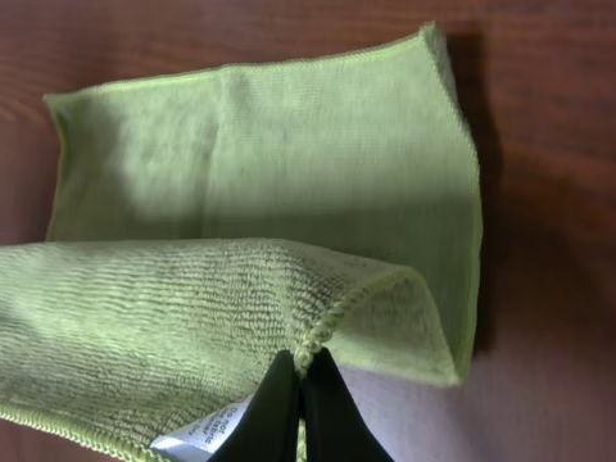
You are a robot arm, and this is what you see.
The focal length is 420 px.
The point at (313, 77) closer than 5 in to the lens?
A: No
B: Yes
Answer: A
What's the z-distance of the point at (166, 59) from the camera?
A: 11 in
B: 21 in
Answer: A
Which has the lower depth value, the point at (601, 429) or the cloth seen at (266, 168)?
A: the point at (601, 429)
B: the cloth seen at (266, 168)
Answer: A
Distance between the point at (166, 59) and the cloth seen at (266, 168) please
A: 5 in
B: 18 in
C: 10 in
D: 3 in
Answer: A
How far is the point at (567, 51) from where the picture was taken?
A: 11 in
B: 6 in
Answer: B
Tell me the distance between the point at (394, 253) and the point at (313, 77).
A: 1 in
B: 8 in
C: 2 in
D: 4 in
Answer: D
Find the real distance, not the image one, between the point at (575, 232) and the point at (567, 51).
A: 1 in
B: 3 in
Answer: B
